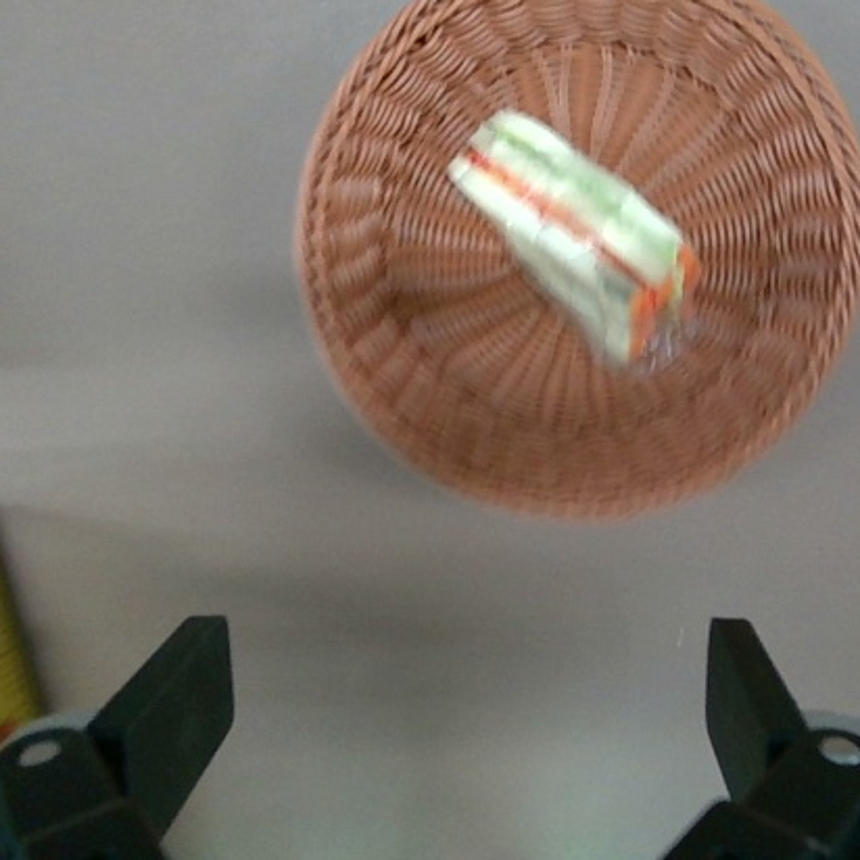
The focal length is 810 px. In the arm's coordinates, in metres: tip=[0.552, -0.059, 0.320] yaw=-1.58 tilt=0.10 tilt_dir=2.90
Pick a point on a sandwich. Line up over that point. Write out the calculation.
Sandwich: pixel (572, 232)
Going straight down, the gripper lands at: (523, 318)
Error right in the image ≈ 0.026 m
Error up in the image ≈ 0.057 m
Image right, in the arm's axes = (cos(yaw), sin(yaw)) = (cos(-1.58), sin(-1.58)) = (-0.009, -1.000)
Image up, in the arm's axes = (-sin(yaw), cos(yaw)) = (1.000, -0.009)
Move = error right · image right + error up · image up = 0.026 · (-0.009, -1.000) + 0.057 · (1.000, -0.009) = (0.057, -0.027) m
New position = tip + move = (0.552, -0.059) + (0.057, -0.027) = (0.609, -0.086) m
Length of the move = √(0.057² + (-0.027)²) = 0.063 m
Lined up to begin with (within 0.02 m)? 0.063 ≥ 0.02, so no
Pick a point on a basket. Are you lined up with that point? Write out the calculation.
Basket: pixel (385, 360)
Going straight down, the gripper lands at: (523, 318)
Error right in the image ≈ -0.077 m
Error up in the image ≈ -0.019 m
Image right, in the arm's axes = (cos(yaw), sin(yaw)) = (cos(-1.58), sin(-1.58)) = (-0.009, -1.000)
Image up, in the arm's axes = (-sin(yaw), cos(yaw)) = (1.000, -0.009)
Move = error right · image right + error up · image up = -0.077 · (-0.009, -1.000) + (-0.019) · (1.000, -0.009) = (-0.018, 0.077) m
New position = tip + move = (0.552, -0.059) + (-0.018, 0.077) = (0.534, 0.018) m
Length of the move = √((-0.018)² + 0.077²) = 0.079 m
Lined up (within 0.02 m)? 0.079 ≥ 0.02, so no
